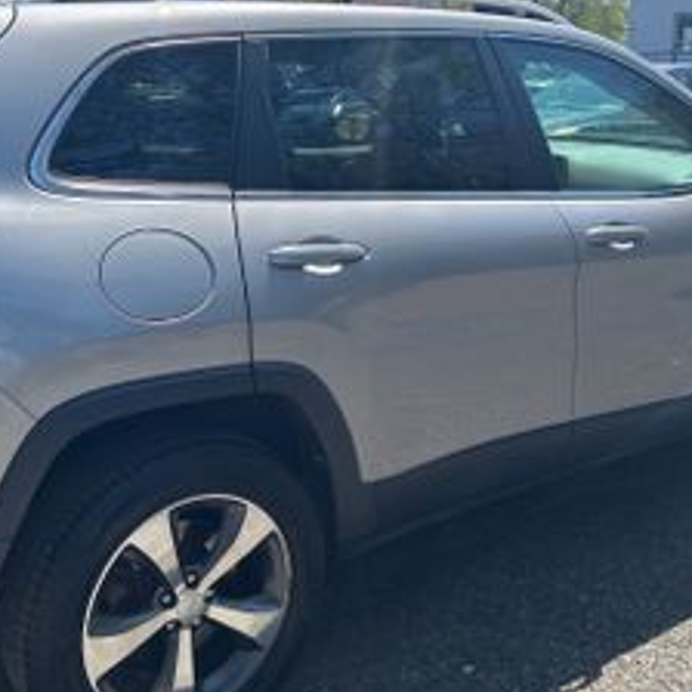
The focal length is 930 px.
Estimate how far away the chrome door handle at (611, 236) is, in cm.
240.4
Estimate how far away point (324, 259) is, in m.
1.865
